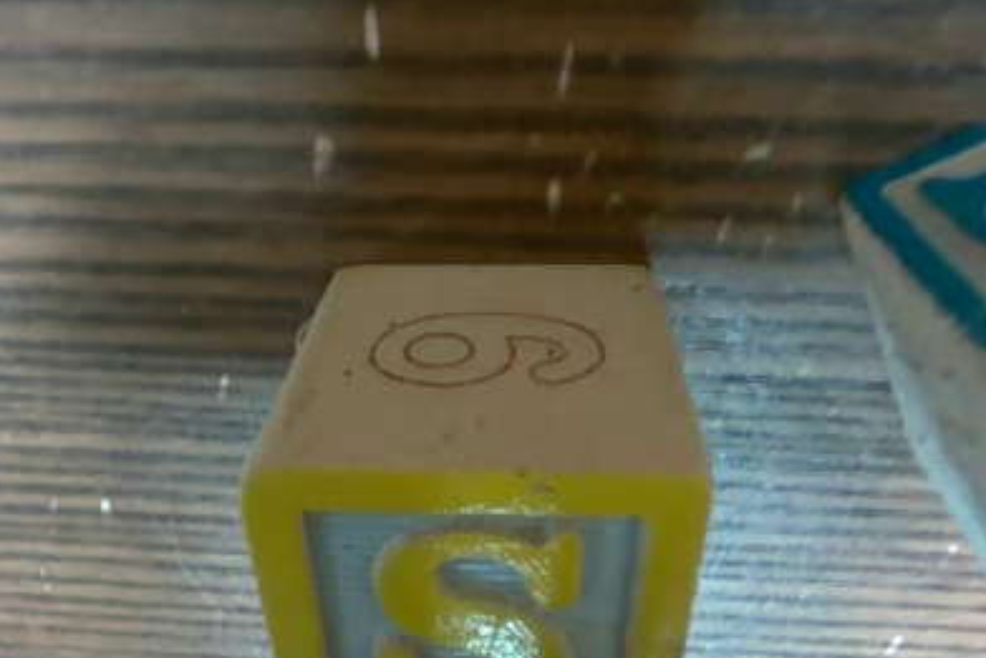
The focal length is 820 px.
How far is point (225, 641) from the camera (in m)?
0.108
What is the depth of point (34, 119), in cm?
7.1
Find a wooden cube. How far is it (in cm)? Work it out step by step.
Pixel: (477, 480)
Endpoints: (245, 513), (707, 513)
Size in pixels = 707 - 245 = 462 px
True size ~ 3.2 cm
Depth = focal length * true size / size in pixels = 820 * 3.2 / 462 = 5.7 cm
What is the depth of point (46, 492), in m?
0.095
